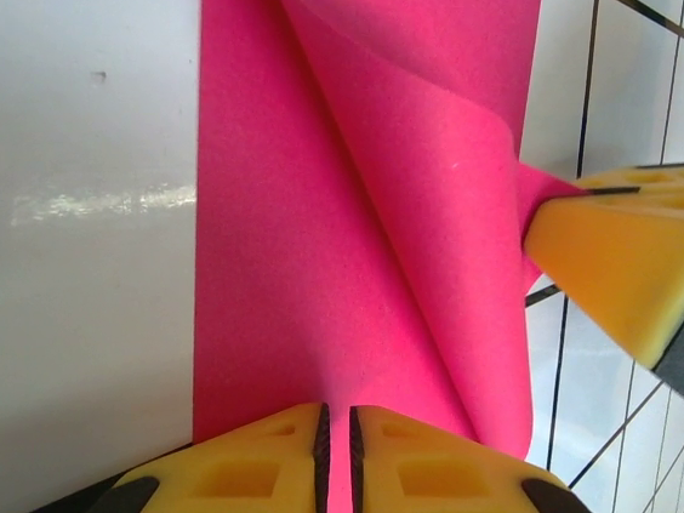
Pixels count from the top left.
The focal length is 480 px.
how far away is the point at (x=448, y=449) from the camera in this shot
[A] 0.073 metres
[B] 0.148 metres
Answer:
A
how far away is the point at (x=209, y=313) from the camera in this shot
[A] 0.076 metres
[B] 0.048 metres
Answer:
A
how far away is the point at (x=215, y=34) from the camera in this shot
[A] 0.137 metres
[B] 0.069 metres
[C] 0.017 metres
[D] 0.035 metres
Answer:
B
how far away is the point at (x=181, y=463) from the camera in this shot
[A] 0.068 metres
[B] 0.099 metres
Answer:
A
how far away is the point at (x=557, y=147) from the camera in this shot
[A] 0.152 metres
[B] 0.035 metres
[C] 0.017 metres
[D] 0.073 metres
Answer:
A
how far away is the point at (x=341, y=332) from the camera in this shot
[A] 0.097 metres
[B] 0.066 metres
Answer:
A
